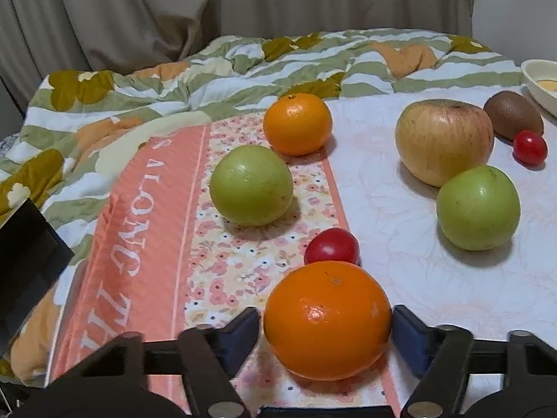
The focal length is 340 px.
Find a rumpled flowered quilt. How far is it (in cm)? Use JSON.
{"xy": [191, 71], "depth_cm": 89.0}
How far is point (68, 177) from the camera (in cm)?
64.0
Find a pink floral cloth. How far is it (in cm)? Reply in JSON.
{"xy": [485, 284], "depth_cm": 18.4}
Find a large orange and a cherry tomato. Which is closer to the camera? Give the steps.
Large orange: pixel (327, 306), depth ≈ 13.4 cm
Cherry tomato: pixel (332, 246), depth ≈ 18.6 cm
Depths: 13.4 < 18.6
Closer: large orange
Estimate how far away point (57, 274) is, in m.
0.476
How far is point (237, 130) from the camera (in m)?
0.328
